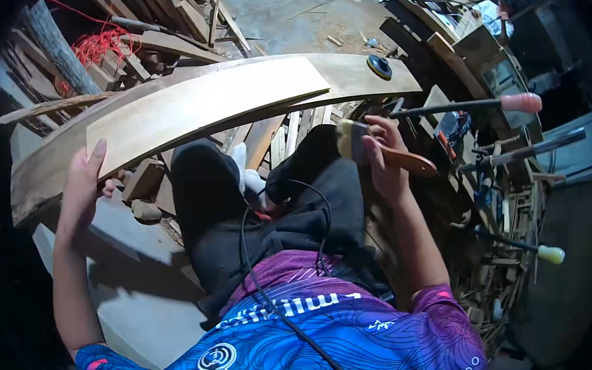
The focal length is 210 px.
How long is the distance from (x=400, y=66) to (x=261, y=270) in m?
0.75

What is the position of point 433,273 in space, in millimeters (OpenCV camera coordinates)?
(260, 169, 312)

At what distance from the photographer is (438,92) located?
0.49 metres

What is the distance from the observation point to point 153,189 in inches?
33.60

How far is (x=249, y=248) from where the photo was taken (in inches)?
16.61

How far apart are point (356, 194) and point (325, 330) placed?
390mm

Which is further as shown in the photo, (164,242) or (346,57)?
(164,242)

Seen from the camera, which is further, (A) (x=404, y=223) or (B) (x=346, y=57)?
(B) (x=346, y=57)

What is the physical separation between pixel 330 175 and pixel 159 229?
31.84 inches

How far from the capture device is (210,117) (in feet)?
0.98

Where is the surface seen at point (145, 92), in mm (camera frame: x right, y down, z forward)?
(-283, -171, 293)

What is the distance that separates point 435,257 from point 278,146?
866 millimetres

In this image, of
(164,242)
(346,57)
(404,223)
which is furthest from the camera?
(164,242)

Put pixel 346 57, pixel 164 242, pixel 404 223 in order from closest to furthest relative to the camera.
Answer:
pixel 404 223, pixel 346 57, pixel 164 242

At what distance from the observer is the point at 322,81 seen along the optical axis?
1.310 ft

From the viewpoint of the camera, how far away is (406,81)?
0.56 m

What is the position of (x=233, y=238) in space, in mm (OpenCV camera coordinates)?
(-129, 110, 409)

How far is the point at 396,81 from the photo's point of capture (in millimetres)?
544

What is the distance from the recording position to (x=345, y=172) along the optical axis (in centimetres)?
53.4

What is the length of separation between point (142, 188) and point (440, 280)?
41.75 inches

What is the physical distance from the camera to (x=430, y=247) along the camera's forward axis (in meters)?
0.32

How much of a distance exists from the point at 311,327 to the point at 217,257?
257 mm
